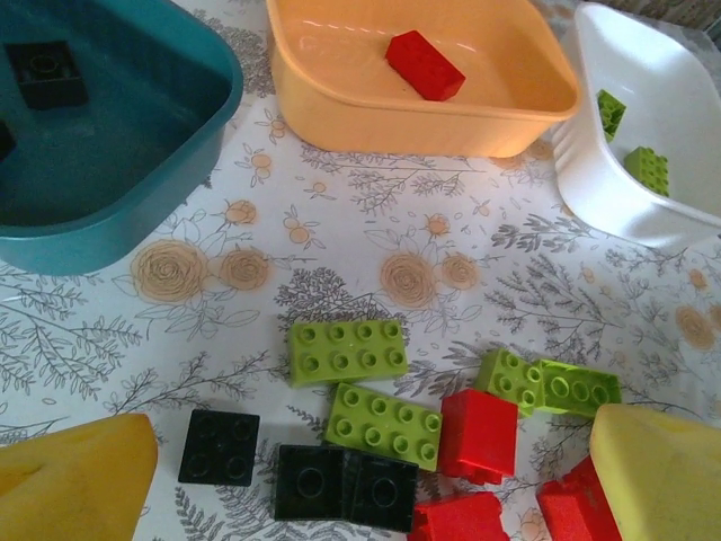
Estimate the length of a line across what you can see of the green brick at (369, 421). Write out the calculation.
Physical span ≈ 6.2 cm
Opposite edges: (331, 410), (438, 441)
Apparent span = √((438 − 331)² + (441 − 410)²) = 111 px
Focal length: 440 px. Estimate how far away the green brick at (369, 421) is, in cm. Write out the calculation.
Depth = focal length × physical span ÷ apparent span = 440 × 6.2 ÷ 111 = 24.6 cm
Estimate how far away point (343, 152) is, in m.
0.32
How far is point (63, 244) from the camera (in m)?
0.18
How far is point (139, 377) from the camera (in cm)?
21.8
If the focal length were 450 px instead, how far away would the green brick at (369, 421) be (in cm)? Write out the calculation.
Depth = focal length × physical span ÷ apparent span = 450 × 6.2 ÷ 111 = 25.1 cm
